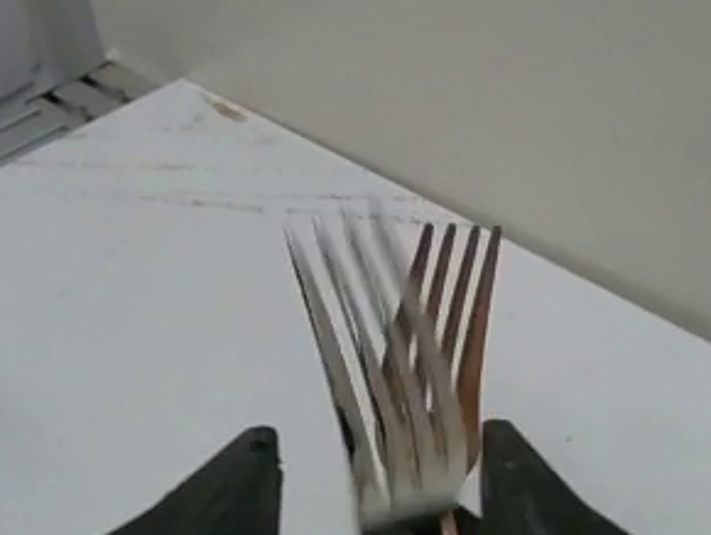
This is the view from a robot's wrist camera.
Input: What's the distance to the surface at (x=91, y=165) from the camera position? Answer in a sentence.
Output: The distance between the lens and the surface at (x=91, y=165) is 22.6 inches.
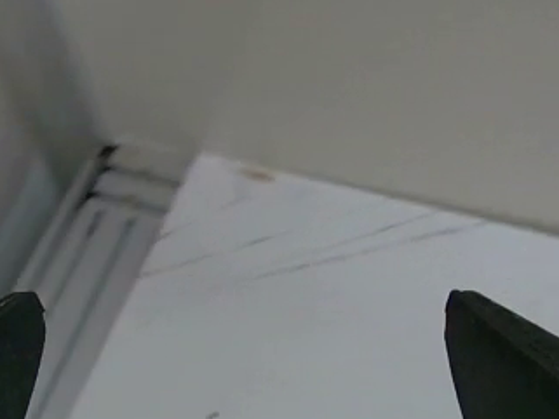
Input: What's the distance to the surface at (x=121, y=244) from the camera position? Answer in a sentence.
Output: The distance between the lens and the surface at (x=121, y=244) is 22.0 inches.
